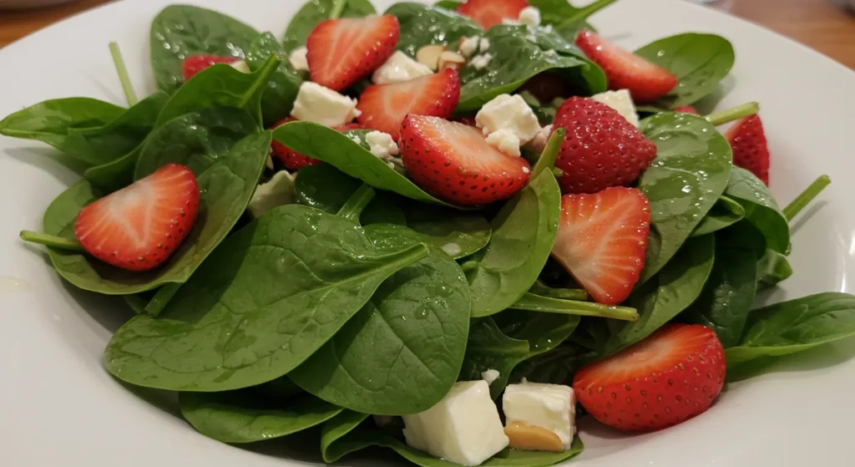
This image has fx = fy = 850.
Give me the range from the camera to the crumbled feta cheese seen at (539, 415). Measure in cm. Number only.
19.2

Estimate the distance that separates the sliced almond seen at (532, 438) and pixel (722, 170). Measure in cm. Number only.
8.4

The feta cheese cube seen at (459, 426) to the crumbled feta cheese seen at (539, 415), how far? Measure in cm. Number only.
2.1

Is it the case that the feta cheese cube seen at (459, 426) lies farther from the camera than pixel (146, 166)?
No.

